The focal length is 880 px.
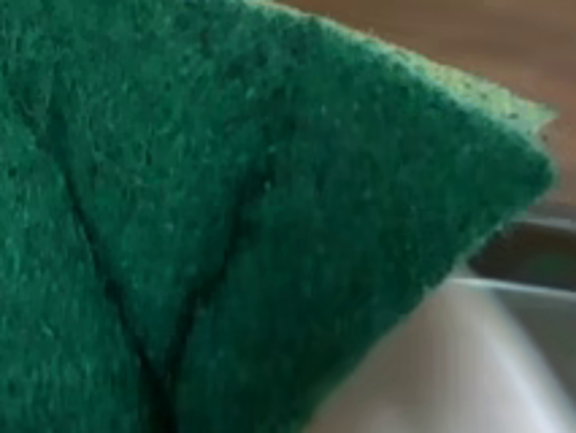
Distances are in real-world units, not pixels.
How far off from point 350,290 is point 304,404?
11 millimetres

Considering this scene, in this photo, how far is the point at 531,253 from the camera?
0.199 m

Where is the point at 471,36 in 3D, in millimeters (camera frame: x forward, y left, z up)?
(217, -42, 42)

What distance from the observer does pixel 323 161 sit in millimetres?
80

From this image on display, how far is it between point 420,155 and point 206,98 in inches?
0.79

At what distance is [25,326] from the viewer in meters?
0.075

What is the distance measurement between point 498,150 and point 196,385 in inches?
1.36

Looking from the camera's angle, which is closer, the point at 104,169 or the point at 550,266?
the point at 104,169

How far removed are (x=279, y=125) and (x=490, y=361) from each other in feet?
0.387

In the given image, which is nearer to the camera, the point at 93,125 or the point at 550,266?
the point at 93,125

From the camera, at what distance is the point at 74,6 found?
0.078 meters

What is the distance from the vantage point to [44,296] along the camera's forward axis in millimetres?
75

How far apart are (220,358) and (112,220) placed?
0.051 feet

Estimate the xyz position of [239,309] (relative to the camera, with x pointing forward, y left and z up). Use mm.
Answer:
(79, 5, -8)

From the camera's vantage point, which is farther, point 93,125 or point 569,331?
point 569,331

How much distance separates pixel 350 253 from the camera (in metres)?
0.081

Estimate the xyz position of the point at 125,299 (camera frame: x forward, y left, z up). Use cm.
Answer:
(7.7, 1.5, -0.7)

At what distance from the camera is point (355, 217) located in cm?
8.1

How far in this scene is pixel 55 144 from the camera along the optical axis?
7.7cm

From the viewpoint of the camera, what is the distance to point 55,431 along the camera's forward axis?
0.074 metres
